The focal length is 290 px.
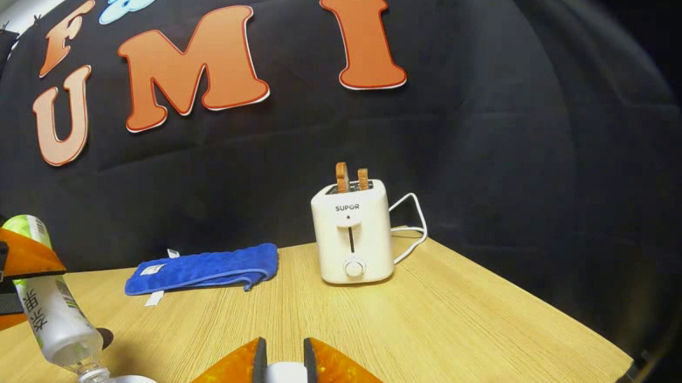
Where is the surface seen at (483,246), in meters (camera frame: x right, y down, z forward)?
(0.368, 0.143, 0.636)

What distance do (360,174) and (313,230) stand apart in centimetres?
24.6

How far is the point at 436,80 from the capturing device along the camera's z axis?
23.67 inches

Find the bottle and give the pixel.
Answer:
[60, 324]

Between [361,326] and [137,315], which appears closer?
[361,326]

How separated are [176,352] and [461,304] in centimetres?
37.9

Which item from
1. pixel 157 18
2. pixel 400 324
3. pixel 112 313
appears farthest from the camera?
pixel 157 18

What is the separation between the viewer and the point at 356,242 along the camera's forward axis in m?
0.417

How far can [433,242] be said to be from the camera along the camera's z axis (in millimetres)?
571

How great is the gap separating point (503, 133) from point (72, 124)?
1141 mm

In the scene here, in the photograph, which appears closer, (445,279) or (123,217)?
(445,279)

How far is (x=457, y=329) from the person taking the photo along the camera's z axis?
0.881 ft

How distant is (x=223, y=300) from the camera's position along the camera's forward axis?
1.360ft

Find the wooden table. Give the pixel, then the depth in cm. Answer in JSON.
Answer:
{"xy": [463, 352], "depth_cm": 22.6}

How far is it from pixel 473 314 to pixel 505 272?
41.9cm

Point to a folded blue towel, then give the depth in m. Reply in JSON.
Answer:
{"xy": [205, 269], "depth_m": 0.508}

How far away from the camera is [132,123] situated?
546 millimetres

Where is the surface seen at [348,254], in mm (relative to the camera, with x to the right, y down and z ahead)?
(14, 108, 421)

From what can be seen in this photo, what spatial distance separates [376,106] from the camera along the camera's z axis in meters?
0.619

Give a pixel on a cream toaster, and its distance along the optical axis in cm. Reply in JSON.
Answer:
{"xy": [350, 233], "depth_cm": 41.6}

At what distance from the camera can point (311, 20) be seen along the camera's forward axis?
0.563 meters
